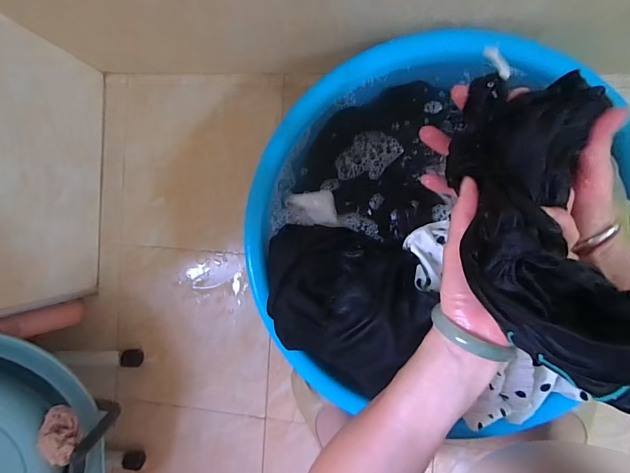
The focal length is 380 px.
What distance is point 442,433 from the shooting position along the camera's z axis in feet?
0.959

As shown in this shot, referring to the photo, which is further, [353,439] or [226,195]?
[226,195]

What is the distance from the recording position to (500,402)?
1.498ft

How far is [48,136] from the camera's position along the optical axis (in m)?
0.583

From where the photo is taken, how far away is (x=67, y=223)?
0.632 metres

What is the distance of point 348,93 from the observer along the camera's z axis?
491 millimetres

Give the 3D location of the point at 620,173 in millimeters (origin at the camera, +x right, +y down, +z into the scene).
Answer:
(358, -74, 452)

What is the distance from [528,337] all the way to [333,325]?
24.0cm

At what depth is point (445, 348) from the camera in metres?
0.295

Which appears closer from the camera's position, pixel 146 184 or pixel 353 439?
pixel 353 439

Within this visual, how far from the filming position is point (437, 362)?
29.6 centimetres

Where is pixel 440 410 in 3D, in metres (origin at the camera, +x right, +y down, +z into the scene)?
(0.095, 0.132, 0.289)

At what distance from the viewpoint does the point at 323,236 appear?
0.475 meters

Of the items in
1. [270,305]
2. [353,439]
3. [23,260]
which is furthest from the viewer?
[23,260]

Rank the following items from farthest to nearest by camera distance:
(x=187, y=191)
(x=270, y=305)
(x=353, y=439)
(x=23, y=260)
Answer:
(x=187, y=191) > (x=23, y=260) > (x=270, y=305) > (x=353, y=439)

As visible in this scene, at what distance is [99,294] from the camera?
2.314 feet

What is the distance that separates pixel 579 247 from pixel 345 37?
37.9 centimetres

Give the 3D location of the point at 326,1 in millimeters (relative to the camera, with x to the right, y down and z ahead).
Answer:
(12, -271, 435)

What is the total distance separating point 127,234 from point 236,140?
27.4 cm

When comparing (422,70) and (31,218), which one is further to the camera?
(31,218)

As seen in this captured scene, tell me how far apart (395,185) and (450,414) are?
0.285 meters

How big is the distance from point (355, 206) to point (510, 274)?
0.908 feet

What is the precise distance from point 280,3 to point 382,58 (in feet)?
0.462
